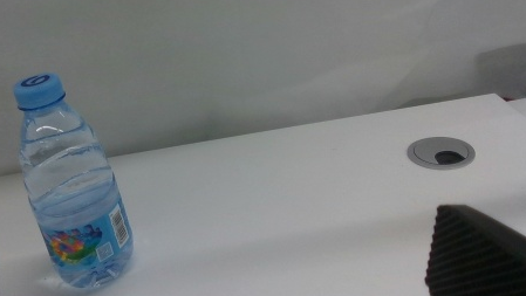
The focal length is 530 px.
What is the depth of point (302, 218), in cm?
44.0
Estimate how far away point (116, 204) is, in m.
0.40
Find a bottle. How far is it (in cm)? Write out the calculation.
Location: (69, 177)
Endpoints: (30, 78), (106, 282)
Apparent size = sqrt((106 - 30)^2 + (282 - 78)^2) = 218 px
Physical size ≈ 16.5 cm
Depth = focal length * physical size / apparent size = 530 * 16.5 / 218 = 40.1 cm
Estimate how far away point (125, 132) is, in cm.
60.8
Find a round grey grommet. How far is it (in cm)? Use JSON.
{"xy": [436, 152], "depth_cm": 49.1}
